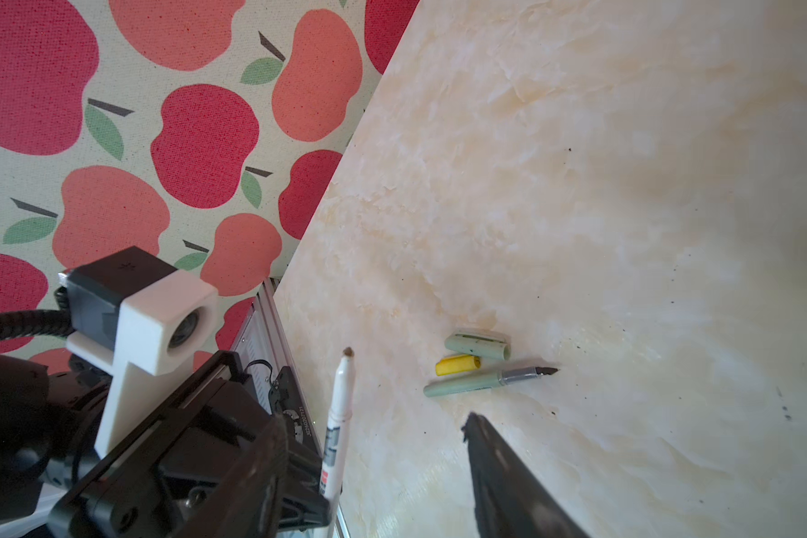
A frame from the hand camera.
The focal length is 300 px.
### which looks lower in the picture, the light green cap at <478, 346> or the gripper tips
The gripper tips

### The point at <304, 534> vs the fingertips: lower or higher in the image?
Lower

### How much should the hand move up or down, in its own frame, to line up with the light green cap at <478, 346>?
Down: 9.4cm

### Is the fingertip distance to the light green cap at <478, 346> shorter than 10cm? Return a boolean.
False

